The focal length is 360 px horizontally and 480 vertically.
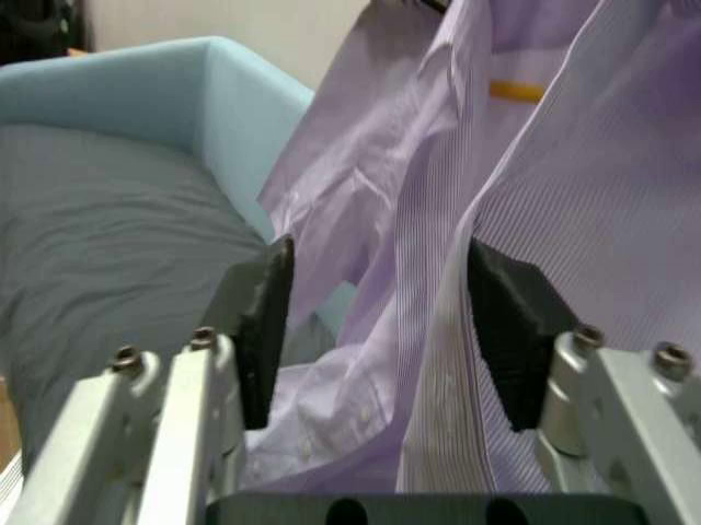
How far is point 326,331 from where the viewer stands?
82.9cm

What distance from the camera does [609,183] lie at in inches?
6.81
